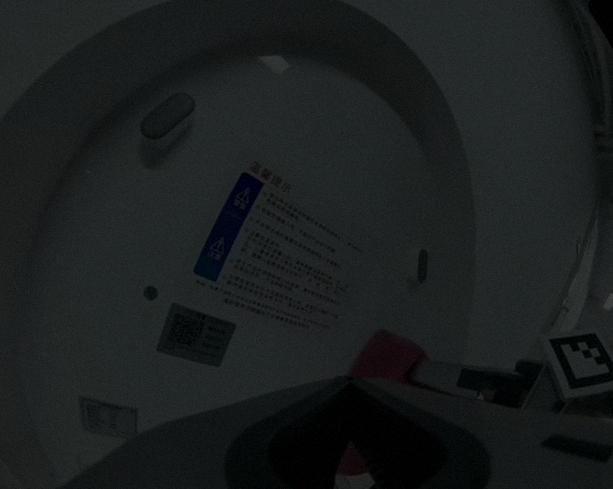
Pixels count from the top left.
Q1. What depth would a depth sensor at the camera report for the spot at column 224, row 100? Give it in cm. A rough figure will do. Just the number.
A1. 14

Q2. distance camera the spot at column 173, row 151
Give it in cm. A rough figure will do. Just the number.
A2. 13

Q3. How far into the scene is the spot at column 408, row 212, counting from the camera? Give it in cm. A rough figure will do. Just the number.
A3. 23

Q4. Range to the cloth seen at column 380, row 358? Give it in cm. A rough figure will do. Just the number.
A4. 20

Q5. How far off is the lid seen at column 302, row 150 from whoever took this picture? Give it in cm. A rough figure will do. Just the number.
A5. 17

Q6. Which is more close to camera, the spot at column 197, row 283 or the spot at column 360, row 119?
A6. spot at column 197, row 283

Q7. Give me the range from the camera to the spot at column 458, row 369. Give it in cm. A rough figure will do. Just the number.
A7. 14

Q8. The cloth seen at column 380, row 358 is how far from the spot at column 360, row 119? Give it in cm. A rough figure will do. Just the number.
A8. 24

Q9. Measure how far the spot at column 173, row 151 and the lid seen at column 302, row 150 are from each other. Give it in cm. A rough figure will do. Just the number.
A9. 9

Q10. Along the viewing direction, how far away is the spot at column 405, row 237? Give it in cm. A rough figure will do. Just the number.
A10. 23

